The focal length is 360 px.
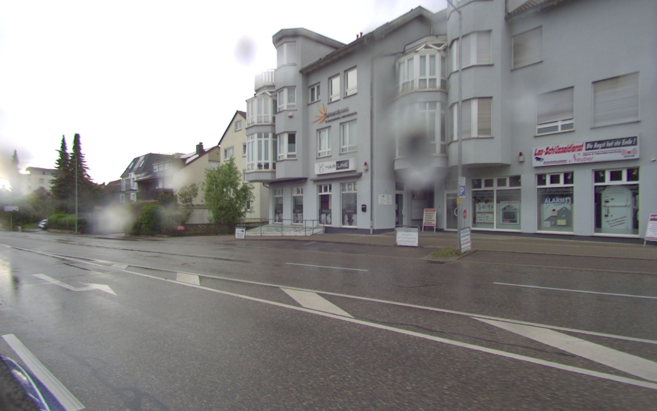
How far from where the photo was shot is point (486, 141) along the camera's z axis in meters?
15.6

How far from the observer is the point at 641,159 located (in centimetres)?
1277

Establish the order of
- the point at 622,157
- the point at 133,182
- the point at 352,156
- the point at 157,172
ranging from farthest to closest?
1. the point at 133,182
2. the point at 157,172
3. the point at 352,156
4. the point at 622,157

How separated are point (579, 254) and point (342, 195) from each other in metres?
11.8

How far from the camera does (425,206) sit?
68.2ft

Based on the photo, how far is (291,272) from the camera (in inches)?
944

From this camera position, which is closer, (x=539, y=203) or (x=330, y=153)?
(x=539, y=203)

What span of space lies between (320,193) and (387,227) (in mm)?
5332

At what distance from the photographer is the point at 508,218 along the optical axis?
16.7 m

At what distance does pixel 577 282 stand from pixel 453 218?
6.48m

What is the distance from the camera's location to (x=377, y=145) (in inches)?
721

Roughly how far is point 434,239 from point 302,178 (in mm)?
9529

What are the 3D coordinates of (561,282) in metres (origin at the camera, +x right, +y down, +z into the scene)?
(9.39, 3.01, 14.76)

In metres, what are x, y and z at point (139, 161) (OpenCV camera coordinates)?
(-33.89, -7.63, 64.85)

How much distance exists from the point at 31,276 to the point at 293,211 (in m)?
15.9

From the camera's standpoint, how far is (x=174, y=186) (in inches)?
1772

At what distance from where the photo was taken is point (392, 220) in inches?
748

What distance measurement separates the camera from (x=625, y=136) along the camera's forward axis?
1304cm

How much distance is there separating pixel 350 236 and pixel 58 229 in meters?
42.3

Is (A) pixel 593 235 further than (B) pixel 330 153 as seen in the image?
No

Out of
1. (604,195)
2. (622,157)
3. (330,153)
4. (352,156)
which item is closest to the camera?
(622,157)

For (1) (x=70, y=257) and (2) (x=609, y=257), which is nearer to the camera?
(2) (x=609, y=257)

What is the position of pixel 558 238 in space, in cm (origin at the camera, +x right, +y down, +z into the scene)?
(926, 129, 1478)
